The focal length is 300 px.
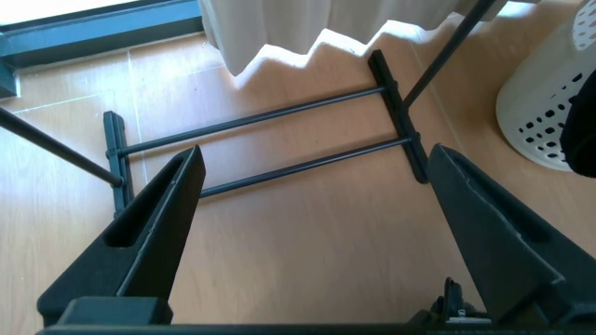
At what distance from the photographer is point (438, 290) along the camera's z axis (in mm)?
737

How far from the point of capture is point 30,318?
0.686 metres

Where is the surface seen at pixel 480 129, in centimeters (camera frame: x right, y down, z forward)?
(53.6, -10.4, 87.8)

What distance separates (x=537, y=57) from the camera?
0.721 meters

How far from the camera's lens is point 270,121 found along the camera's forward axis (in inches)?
34.07

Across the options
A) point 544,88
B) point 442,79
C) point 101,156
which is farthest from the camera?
point 442,79

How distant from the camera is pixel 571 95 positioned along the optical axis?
2.059 feet

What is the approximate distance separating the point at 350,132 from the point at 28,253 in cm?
86.2

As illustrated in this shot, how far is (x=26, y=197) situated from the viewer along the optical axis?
77.4 cm

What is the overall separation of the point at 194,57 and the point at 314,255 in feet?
2.195

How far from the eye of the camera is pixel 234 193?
0.798 meters

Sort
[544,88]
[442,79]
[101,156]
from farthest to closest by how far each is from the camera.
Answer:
[442,79]
[101,156]
[544,88]

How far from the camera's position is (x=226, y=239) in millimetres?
761

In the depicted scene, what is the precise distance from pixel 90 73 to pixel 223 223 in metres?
0.597

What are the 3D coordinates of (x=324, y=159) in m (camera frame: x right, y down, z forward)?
(0.080, -0.018, 0.822)

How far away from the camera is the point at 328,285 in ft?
2.415

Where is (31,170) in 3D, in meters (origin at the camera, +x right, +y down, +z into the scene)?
(-0.688, 0.013, 0.797)

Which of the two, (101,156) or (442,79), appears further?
(442,79)

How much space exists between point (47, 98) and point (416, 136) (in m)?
1.033

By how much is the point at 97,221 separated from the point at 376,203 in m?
0.711

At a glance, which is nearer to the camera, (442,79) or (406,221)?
(406,221)

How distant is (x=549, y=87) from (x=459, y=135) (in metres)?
0.235
